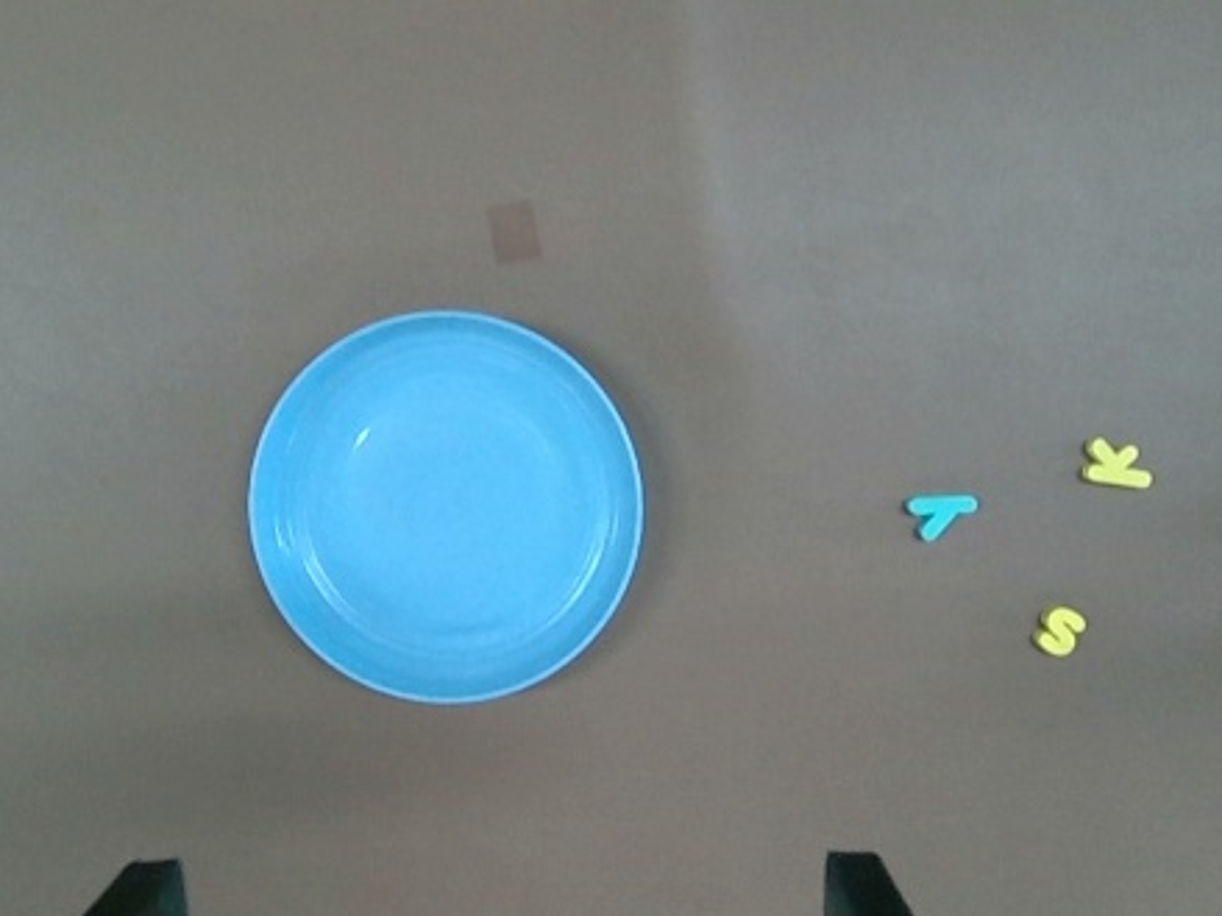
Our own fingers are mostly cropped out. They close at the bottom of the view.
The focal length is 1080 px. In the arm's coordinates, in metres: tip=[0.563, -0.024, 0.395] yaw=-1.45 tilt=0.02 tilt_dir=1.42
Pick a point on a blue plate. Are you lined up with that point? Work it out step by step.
Blue plate: pixel (443, 477)
Where the gripper would land: (576, 525)
Offset right in the picture ~ -0.068 m
Offset up in the picture ~ 0.026 m
Picture right, in the arm's axes = (cos(yaw), sin(yaw)) = (cos(-1.45), sin(-1.45)) = (0.121, -0.993)
Picture up, in the arm's axes = (-sin(yaw), cos(yaw)) = (0.993, 0.121)
Move = offset right * picture right + offset up * picture up = -0.068 * (0.121, -0.993) + 0.026 * (0.993, 0.121) = (0.018, 0.071) m
New position = tip + move = (0.563, -0.024) + (0.018, 0.071) = (0.581, 0.047) m
Distance to move = sqrt(0.018**2 + 0.071**2) = 0.073 m
Lined up (within 0.02 m)? 0.073 >= 0.02, so no
